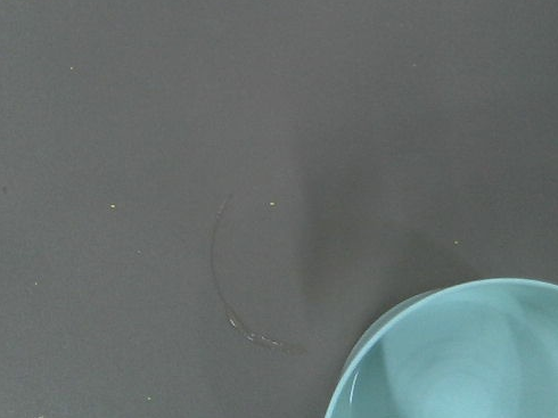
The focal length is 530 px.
The estimated distance from the surface at (384, 33) to the surface at (417, 153) is 48 mm.
The depth of the surface at (384, 33) is 202 mm.
From the viewpoint of this photo, the surface at (212, 59) is 202 mm away.
The surface at (490, 384) and the surface at (6, 253) sit about 191 mm from each other.
